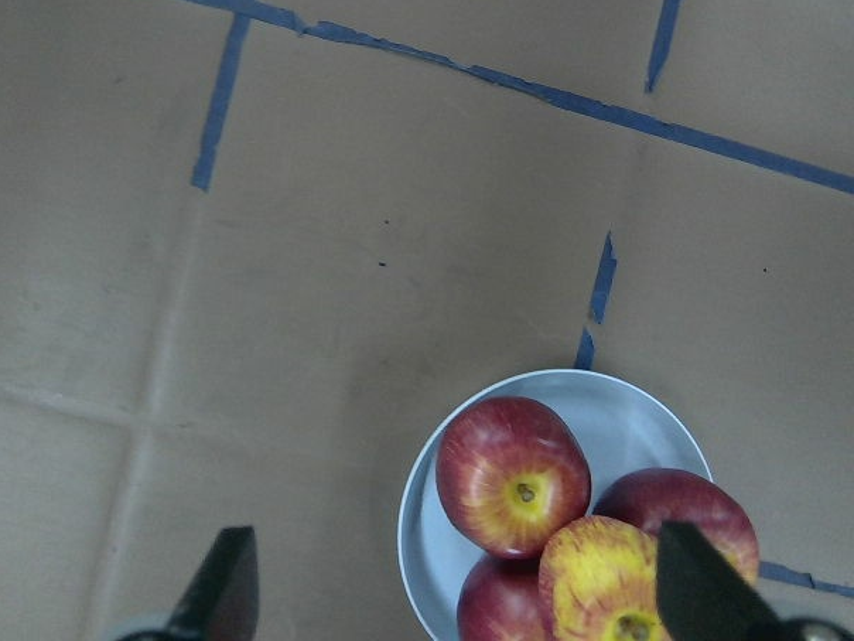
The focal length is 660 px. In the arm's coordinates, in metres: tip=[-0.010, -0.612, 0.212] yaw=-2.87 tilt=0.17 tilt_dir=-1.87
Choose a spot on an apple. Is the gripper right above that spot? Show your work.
Apple: at (512, 471)
Where the gripper would land: (395, 419)
Error right in the picture ≈ 0.050 m
Error up in the picture ≈ -0.016 m
Picture right, in the arm's axes = (cos(yaw), sin(yaw)) = (cos(-2.87), sin(-2.87)) = (-0.963, -0.268)
Picture up, in the arm's axes = (-sin(yaw), cos(yaw)) = (0.268, -0.963)
Move = error right · picture right + error up · picture up = 0.050 · (-0.963, -0.268) + (-0.016) · (0.268, -0.963) = (-0.052, 0.002) m
Target = tip + move = (-0.010, -0.612) + (-0.052, 0.002) = (-0.062, -0.610) m
Distance to move = √((-0.052)² + 0.002²) = 0.052 m
Lined up (within 0.02 m)? 0.052 ≥ 0.02, so no
